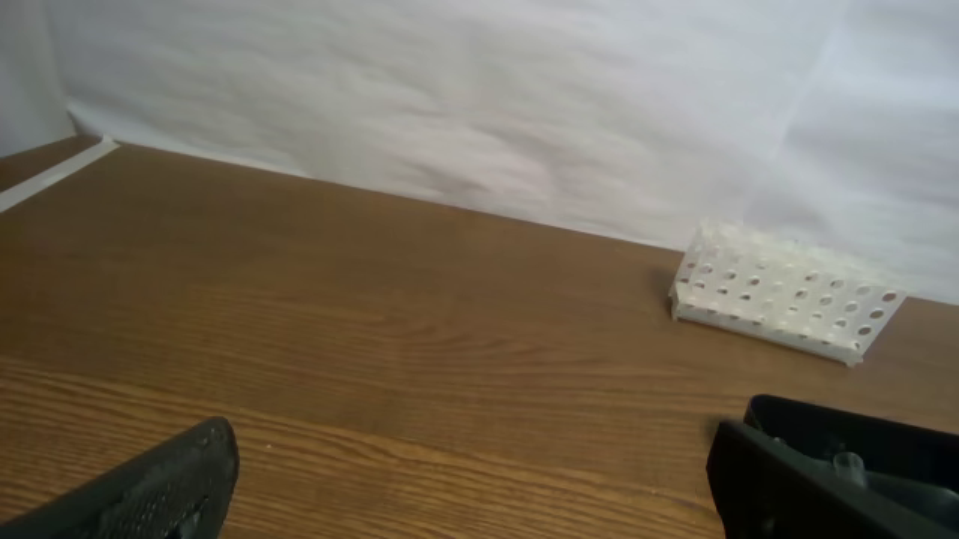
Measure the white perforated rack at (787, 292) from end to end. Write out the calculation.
True span ~ 18.7 cm
Edges: (681, 264), (885, 320)
Span in pixels = sqrt((885 - 681)**2 + (320 - 264)**2) = 212 px
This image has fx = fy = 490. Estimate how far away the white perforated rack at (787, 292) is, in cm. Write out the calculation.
Distance = focal length * true span / span in pixels = 490 * 18.7 / 212 = 43.2 cm
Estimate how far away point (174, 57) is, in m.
0.584
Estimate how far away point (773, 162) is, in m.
0.575
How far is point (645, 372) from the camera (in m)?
0.411
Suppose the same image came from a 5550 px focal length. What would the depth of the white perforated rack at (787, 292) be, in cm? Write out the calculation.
Distance = focal length * true span / span in pixels = 5550 * 18.7 / 212 = 489.6 cm
